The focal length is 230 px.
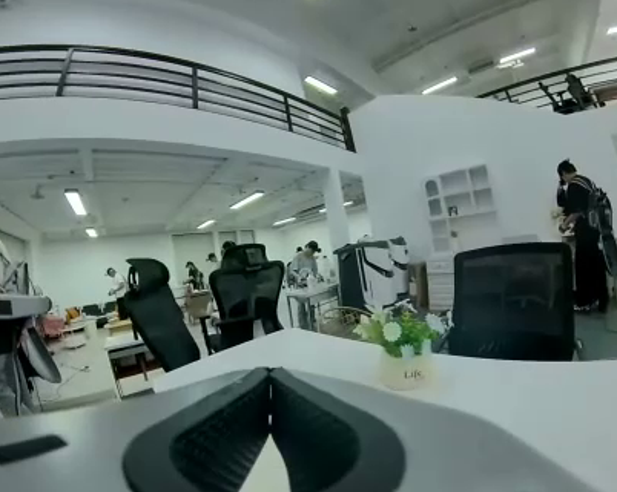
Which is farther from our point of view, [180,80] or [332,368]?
[180,80]

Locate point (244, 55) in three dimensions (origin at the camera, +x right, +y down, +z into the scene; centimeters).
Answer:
(-92.7, -316.1, 310.1)

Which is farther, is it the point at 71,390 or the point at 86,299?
the point at 86,299

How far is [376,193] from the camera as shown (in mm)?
4023

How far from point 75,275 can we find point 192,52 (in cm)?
588.5

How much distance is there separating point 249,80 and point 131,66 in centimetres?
164.8

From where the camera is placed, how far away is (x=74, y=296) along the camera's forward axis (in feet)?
13.336

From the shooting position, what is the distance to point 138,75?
1871 mm

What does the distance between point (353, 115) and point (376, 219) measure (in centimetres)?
208.1

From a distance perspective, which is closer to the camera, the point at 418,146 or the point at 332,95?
the point at 418,146

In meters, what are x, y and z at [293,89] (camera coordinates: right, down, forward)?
(-0.186, -2.890, 3.825)

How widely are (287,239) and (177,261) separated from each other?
3.106m

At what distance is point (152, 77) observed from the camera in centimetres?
199.7

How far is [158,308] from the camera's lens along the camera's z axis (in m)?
0.908

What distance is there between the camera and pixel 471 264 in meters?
0.922

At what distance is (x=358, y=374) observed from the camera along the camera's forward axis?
547 mm

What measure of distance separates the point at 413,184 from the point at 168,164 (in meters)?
3.732

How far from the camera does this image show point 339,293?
3.276 metres

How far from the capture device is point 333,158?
12.390 ft

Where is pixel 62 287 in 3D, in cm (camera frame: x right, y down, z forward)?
(-623.0, 103.1, 384.5)

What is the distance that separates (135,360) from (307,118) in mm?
4358

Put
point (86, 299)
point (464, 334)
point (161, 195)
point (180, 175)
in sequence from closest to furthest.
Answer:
point (464, 334), point (180, 175), point (161, 195), point (86, 299)

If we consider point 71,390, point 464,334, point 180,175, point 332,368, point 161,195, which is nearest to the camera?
point 332,368
